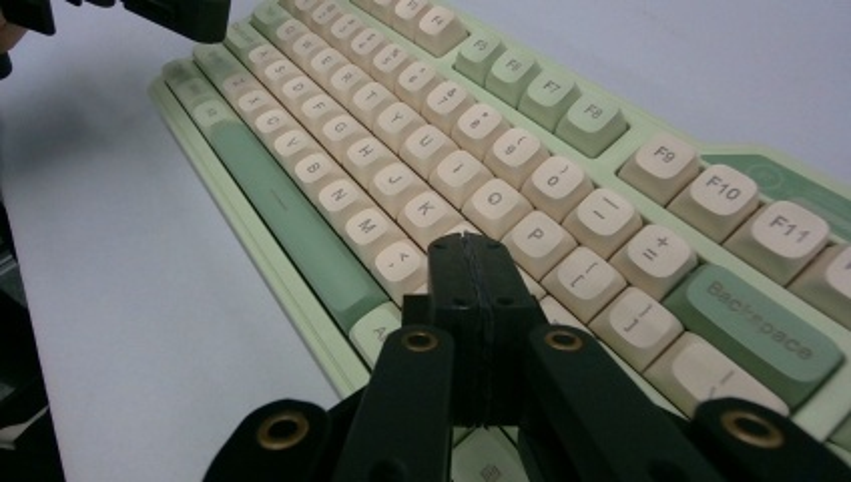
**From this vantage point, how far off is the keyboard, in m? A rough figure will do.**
Estimated at 0.18 metres.

